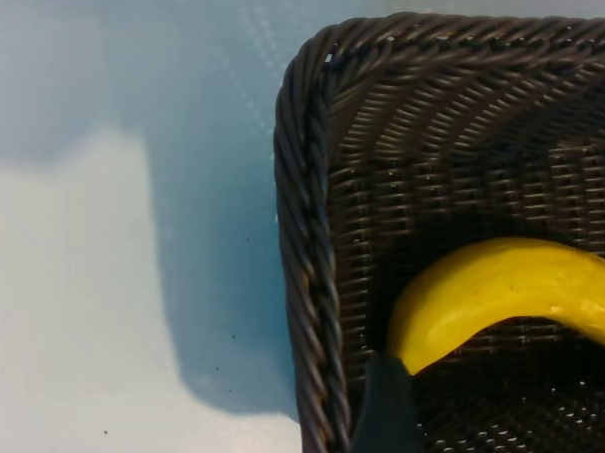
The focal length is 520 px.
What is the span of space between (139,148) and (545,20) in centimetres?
12.0

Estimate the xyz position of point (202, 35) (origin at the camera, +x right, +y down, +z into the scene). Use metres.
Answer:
(-0.031, -0.060, 0.163)

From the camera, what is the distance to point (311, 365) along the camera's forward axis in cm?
12.0

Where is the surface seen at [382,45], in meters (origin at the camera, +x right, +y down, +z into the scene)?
(0.019, -0.042, 0.120)

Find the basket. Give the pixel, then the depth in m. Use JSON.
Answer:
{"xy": [301, 240], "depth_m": 0.119}

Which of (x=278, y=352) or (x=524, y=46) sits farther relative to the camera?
(x=278, y=352)

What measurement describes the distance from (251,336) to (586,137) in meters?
0.14

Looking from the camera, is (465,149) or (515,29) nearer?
(515,29)

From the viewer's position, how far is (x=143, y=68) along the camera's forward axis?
0.16 metres

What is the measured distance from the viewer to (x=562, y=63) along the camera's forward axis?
137mm

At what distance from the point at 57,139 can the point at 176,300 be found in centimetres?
6.0

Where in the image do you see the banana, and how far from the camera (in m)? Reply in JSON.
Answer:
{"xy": [492, 290], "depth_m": 0.159}

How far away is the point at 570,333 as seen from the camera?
0.636 feet

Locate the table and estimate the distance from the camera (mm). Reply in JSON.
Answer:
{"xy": [81, 290], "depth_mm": 158}

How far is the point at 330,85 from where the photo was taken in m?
0.12

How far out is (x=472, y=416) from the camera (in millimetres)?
183

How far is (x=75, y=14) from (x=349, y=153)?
3.55 inches

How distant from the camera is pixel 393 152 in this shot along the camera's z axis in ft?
0.56

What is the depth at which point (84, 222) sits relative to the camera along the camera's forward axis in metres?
0.16
